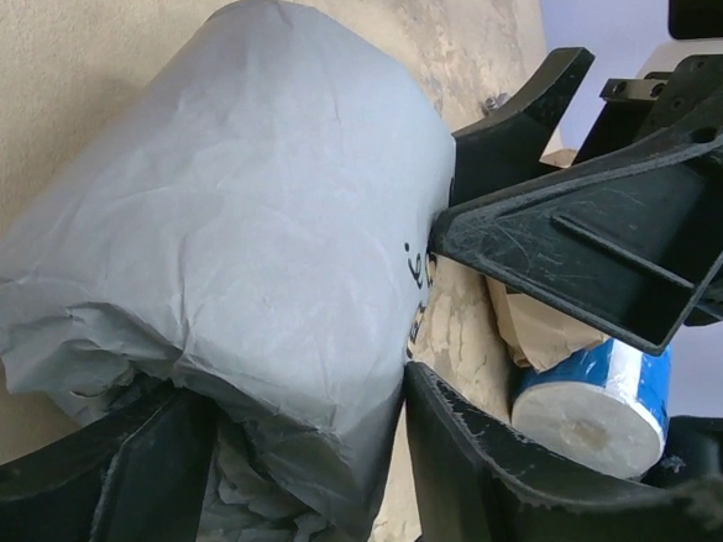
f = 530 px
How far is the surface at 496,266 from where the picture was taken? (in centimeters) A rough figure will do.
Around 16 centimeters.
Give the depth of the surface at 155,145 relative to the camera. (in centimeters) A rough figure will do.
Around 11 centimeters.
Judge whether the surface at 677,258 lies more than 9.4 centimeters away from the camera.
Yes.
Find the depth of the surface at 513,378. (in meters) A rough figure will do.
Around 0.46 meters.
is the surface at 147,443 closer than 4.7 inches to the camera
Yes.
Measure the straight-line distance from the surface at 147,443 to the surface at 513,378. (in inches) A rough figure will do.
Around 16 inches.
